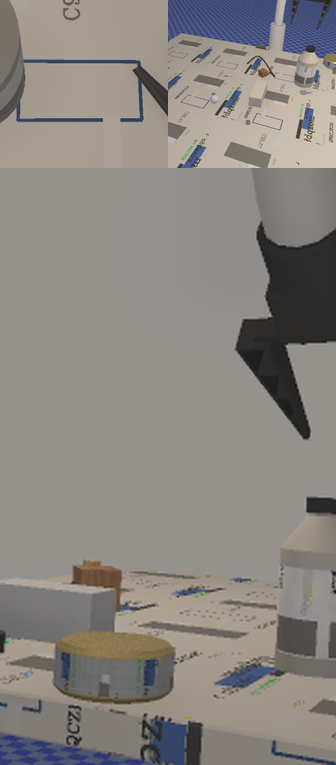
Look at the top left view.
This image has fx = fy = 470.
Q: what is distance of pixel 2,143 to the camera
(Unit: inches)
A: Pixel 2,143 sits about 11.9 inches away.
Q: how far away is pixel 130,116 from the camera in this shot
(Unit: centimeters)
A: Somewhere near 31.4 centimeters.
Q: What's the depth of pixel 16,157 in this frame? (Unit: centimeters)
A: Close to 30.2 centimeters.
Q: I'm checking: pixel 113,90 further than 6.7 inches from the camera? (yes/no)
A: yes
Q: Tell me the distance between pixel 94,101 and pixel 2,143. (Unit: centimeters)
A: Close to 6.5 centimeters.
